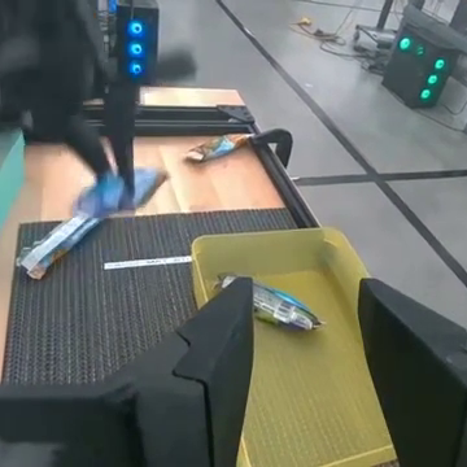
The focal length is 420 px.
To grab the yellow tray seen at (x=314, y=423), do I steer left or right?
Right

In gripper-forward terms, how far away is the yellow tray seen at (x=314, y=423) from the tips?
Approx. 21.0 centimetres

